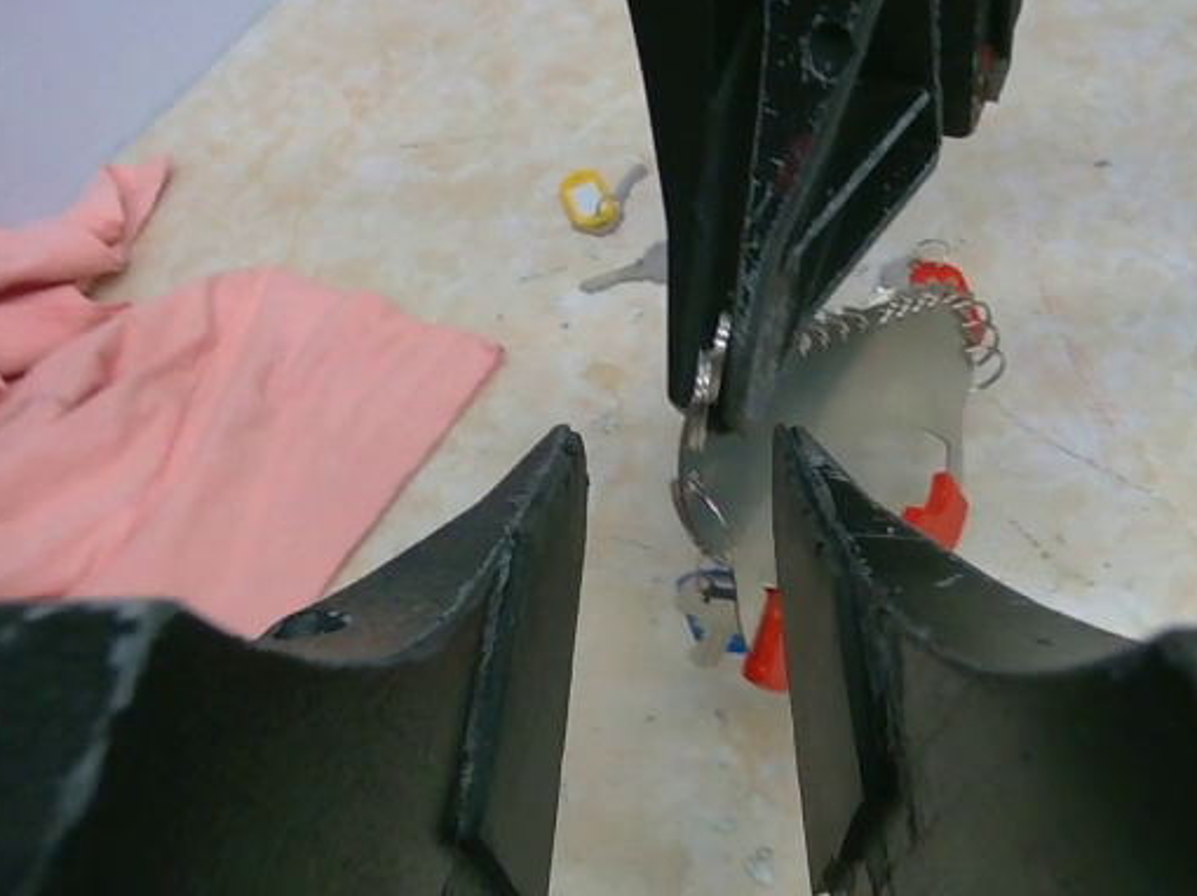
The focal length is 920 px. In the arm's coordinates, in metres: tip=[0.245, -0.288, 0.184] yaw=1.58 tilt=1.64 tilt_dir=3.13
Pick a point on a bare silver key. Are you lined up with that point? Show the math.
Bare silver key: pixel (648, 268)
Where the gripper would land, going straight down: (850, 784)
Offset right in the image ~ -0.063 m
Offset up in the image ~ 0.228 m
Image right, in the arm's axes = (cos(yaw), sin(yaw)) = (cos(1.58), sin(1.58)) = (-0.009, 1.000)
Image up, in the arm's axes = (-sin(yaw), cos(yaw)) = (-1.000, -0.009)
Move = offset right * image right + offset up * image up = -0.063 * (-0.009, 1.000) + 0.228 * (-1.000, -0.009) = (-0.227, -0.065) m
Goal = tip + move = (0.245, -0.288) + (-0.227, -0.065) = (0.018, -0.353) m
Distance to move = sqrt((-0.227)**2 + (-0.065)**2) = 0.236 m
Lined up (within 0.02 m)? 0.236 >= 0.02, so no
